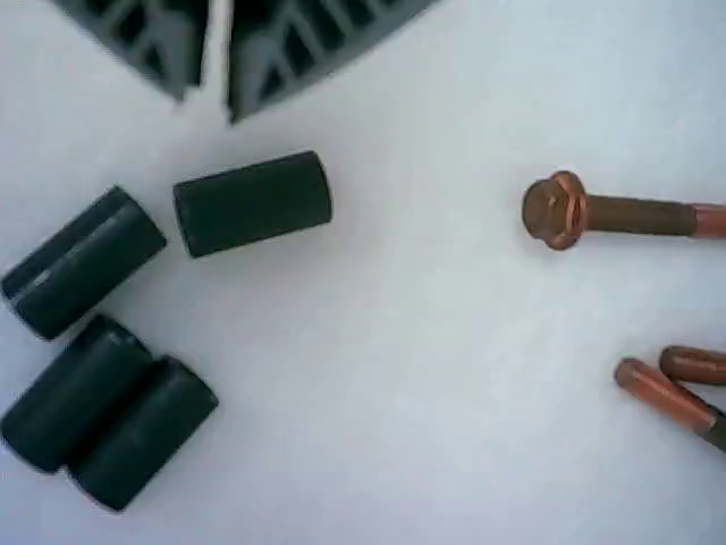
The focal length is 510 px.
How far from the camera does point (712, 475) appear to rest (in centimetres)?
22.0

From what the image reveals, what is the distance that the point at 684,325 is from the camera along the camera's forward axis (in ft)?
0.740

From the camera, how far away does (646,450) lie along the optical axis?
0.726 ft

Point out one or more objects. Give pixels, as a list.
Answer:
- single sleeve (252,201)

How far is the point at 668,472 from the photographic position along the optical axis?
220 mm
